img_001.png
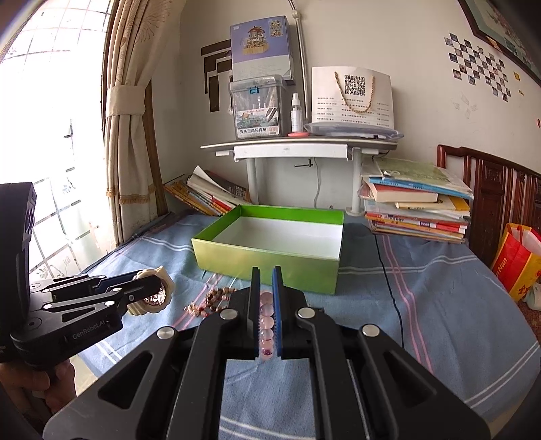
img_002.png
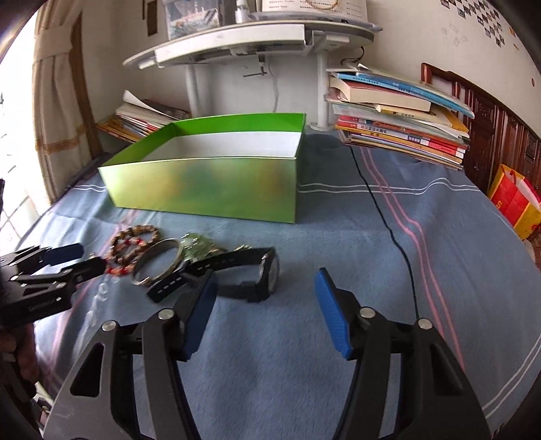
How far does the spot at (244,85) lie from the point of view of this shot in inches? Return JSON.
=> {"value_in": 19.8}
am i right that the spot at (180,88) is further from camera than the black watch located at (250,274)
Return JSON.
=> {"value": true}
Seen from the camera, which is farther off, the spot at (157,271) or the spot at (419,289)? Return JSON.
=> {"value": "spot at (157,271)"}
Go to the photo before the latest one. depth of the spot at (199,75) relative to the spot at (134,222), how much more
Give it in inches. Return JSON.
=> {"value_in": 3.4}
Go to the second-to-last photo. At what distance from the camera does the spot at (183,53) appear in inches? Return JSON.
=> {"value_in": 24.2}
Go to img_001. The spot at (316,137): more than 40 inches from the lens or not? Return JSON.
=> {"value": false}
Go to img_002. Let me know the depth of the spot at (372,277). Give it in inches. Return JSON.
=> {"value_in": 6.2}
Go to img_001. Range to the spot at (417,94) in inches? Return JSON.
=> {"value_in": 18.7}
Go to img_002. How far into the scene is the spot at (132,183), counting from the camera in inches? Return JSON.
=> {"value_in": 8.9}
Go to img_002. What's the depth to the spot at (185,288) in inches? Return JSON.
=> {"value_in": 6.3}
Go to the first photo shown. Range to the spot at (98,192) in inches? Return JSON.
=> {"value_in": 21.2}
